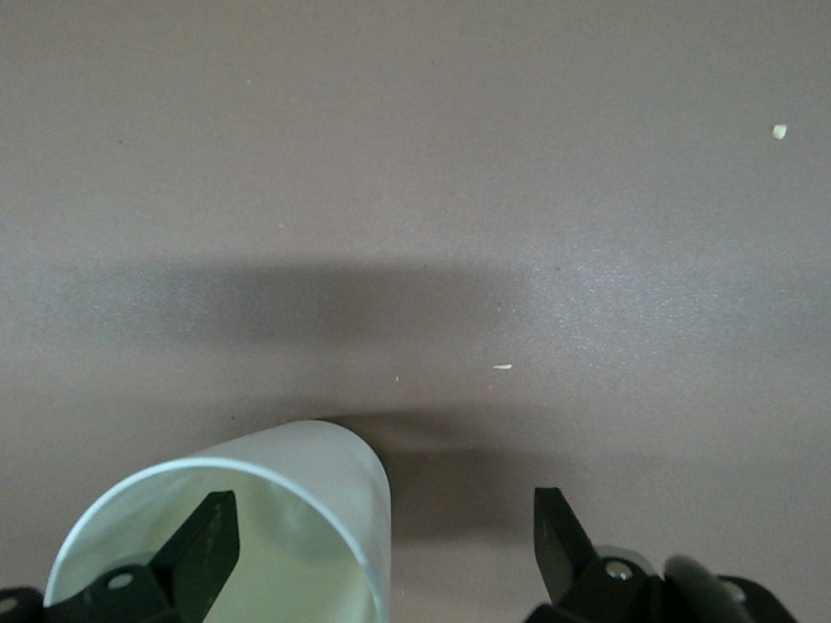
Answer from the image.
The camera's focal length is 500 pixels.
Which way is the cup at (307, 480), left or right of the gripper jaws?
left
